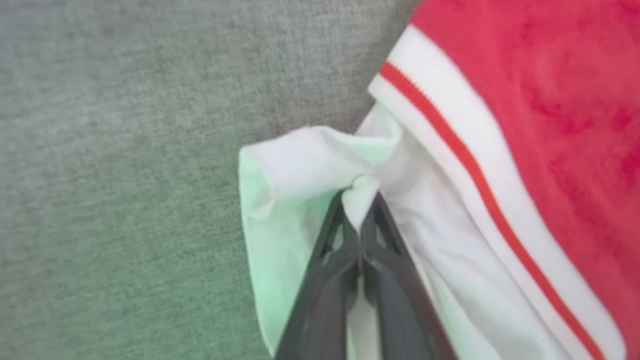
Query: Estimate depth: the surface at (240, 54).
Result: About 3.8 inches
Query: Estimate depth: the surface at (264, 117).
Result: About 4.0 inches
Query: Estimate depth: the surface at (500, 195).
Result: About 3.9 inches
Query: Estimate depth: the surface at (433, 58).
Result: About 3.6 inches
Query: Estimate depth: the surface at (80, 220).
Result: About 4.1 inches
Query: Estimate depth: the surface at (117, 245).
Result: About 4.2 inches
